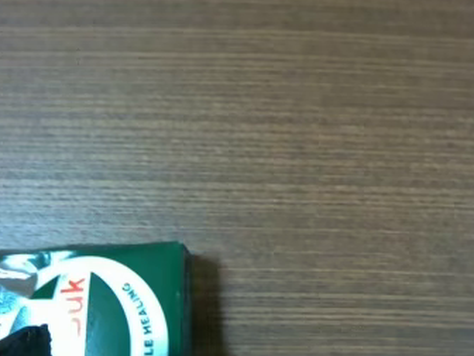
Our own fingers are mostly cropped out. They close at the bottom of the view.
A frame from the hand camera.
**Question:** Do I correct left or right to get aligned with the box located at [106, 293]?
**Answer:** left

**Question:** how far ahead of the gripper tips is the box along its axis
**Answer:** 3.8 cm

